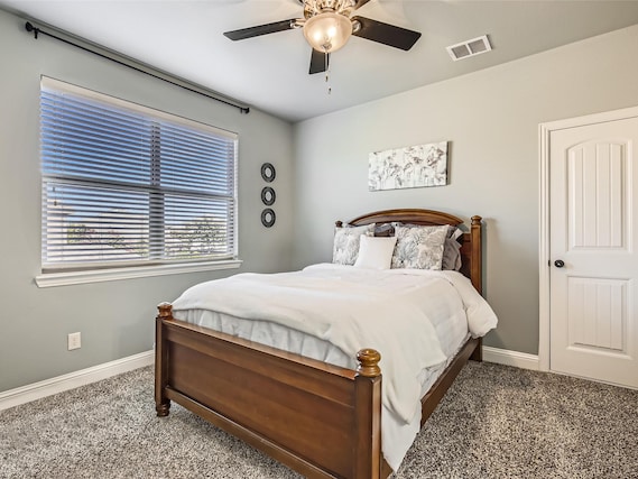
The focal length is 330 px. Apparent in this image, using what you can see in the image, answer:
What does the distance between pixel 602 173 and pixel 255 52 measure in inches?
115

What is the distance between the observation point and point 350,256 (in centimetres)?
329

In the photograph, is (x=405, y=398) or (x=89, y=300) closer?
(x=405, y=398)

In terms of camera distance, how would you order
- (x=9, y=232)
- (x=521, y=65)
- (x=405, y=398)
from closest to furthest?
(x=405, y=398)
(x=9, y=232)
(x=521, y=65)

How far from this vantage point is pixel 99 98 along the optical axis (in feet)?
8.82

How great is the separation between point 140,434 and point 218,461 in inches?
22.1

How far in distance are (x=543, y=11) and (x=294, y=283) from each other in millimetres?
2509

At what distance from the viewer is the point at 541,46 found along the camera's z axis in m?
2.65

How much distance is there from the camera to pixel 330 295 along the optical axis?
5.73ft

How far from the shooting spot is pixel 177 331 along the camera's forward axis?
6.55 ft

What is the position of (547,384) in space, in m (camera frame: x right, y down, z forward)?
(1.76, 1.11, 2.51)

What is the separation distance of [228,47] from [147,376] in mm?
2767

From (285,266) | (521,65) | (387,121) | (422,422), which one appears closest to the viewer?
(422,422)

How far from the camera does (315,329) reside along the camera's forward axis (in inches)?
56.8

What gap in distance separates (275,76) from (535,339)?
3340 mm

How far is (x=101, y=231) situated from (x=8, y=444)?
149 cm

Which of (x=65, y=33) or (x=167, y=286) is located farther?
(x=167, y=286)

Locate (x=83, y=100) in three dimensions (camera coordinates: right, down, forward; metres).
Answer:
(-1.86, -1.10, 2.63)

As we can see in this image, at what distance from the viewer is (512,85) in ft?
9.45

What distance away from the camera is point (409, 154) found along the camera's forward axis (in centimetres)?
345

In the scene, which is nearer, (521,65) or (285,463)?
(285,463)

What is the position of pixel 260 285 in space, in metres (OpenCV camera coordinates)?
(-0.36, 0.29, 2.05)

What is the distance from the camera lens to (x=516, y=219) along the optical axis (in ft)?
9.46
